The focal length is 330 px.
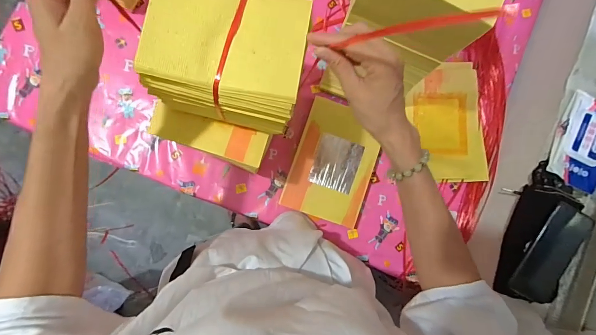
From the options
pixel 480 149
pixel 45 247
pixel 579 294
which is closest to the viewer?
pixel 45 247

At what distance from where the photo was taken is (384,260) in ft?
2.256

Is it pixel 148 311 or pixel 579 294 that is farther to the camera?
pixel 579 294

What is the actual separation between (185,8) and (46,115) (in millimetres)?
161

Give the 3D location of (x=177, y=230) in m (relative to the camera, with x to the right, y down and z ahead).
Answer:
(-0.486, 0.255, 1.333)

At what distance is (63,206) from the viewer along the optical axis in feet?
1.011

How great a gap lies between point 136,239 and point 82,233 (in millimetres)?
1086

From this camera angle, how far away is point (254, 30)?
0.340 metres

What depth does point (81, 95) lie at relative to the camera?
0.295m

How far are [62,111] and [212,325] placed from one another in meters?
0.224

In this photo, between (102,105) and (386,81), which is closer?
(386,81)

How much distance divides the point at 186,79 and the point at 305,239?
29.7cm

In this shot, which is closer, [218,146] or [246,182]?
[218,146]

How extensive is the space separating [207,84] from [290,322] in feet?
0.790

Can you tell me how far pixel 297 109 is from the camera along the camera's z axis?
67.5 cm

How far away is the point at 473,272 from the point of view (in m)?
0.366

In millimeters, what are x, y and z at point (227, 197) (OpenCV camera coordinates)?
(-138, 58, 649)

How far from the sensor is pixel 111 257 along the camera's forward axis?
129.9 centimetres

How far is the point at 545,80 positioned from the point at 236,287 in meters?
0.707

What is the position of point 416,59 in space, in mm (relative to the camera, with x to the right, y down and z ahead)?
(192, -174, 521)

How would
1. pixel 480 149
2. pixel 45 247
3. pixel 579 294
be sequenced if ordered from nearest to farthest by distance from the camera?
pixel 45 247 < pixel 579 294 < pixel 480 149

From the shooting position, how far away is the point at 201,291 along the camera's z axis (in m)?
0.341

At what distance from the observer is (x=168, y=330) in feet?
0.933
